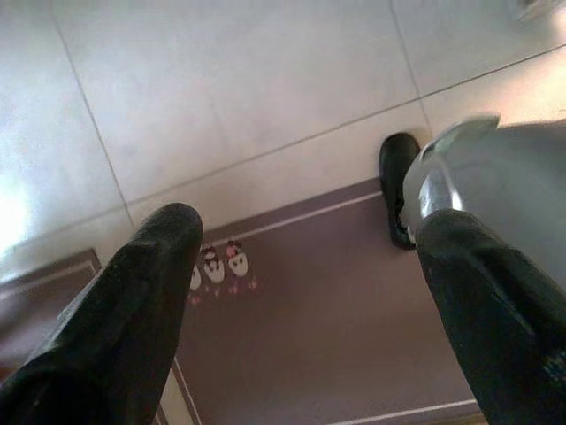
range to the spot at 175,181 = 25 in
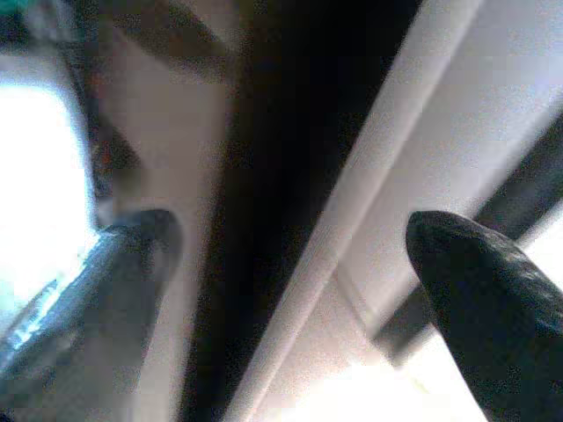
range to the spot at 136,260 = 3 in
